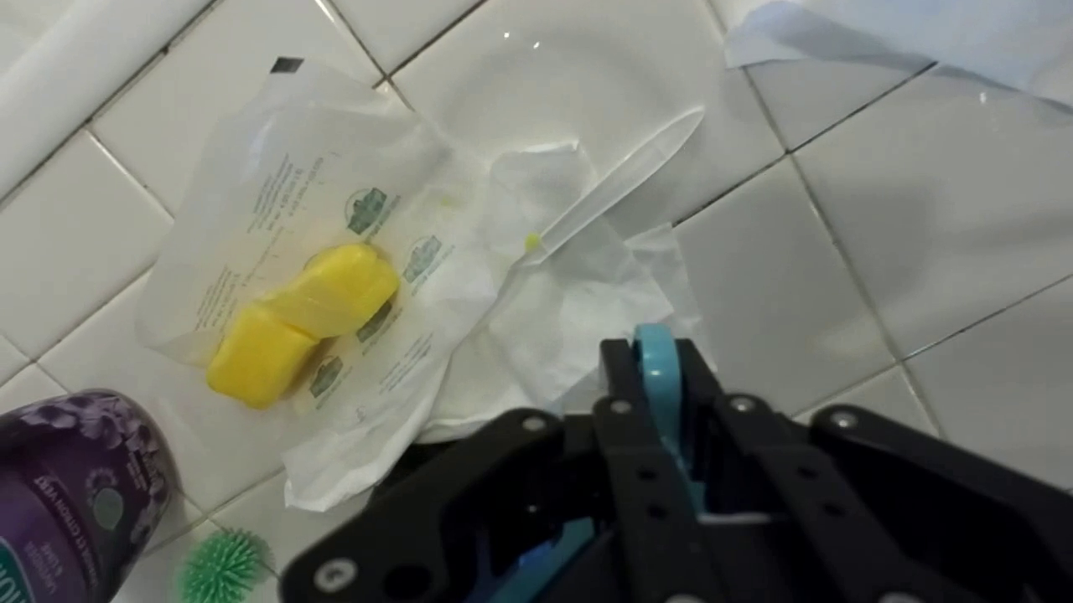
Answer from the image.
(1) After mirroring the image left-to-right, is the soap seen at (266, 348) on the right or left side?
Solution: right
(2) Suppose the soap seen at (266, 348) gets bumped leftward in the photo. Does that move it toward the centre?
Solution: no
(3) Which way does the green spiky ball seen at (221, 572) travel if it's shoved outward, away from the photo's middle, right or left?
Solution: left
